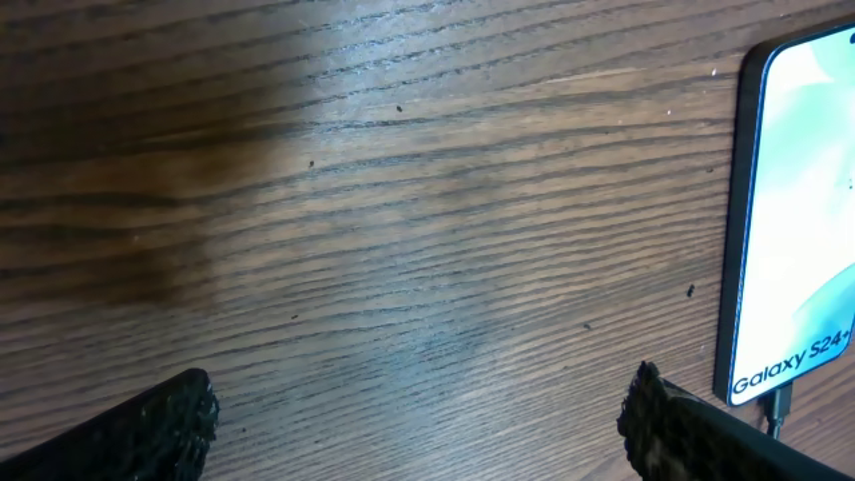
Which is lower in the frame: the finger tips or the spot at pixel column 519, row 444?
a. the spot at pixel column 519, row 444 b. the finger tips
a. the spot at pixel column 519, row 444
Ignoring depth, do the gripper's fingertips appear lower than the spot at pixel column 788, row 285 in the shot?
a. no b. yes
b. yes
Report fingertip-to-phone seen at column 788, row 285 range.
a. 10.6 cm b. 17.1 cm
b. 17.1 cm
